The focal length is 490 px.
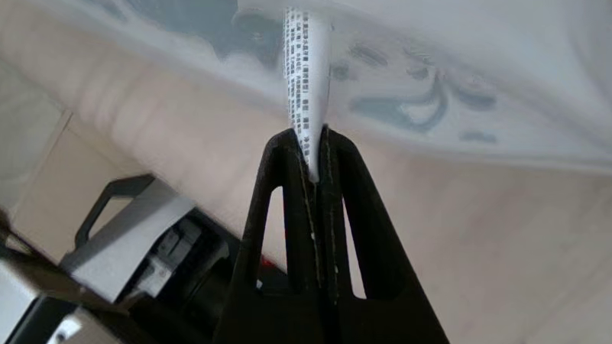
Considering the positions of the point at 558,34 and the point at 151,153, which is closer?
the point at 558,34

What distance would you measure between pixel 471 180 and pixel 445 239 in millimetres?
27

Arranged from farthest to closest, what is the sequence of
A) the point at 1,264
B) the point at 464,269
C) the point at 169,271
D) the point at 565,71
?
the point at 169,271, the point at 1,264, the point at 464,269, the point at 565,71

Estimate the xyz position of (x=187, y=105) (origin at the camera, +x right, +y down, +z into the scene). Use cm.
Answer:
(-5.7, -3.2, 23.1)

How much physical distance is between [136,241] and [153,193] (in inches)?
3.47

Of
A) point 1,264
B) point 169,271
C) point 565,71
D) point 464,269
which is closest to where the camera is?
point 565,71

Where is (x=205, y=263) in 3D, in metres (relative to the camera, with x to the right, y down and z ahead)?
(-0.184, 0.166, 0.891)

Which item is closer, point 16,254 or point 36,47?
point 36,47

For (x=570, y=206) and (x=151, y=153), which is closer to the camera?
(x=570, y=206)

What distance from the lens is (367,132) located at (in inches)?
8.47

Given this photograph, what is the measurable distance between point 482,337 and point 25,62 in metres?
0.259

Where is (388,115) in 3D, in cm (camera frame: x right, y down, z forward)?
(3.4, -2.4, 21.0)

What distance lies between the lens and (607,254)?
8.00 inches

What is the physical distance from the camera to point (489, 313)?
21.6 centimetres

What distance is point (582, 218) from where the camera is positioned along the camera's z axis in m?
0.203

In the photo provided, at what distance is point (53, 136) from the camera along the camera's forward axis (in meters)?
1.168

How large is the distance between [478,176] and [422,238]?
0.035 metres

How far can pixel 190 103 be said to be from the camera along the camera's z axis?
231 millimetres

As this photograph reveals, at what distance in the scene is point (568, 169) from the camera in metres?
0.201

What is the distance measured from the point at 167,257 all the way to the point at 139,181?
14.3 centimetres

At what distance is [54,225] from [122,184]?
0.452 metres

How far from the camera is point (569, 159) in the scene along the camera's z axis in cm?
20.0

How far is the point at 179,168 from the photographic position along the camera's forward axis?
0.776ft
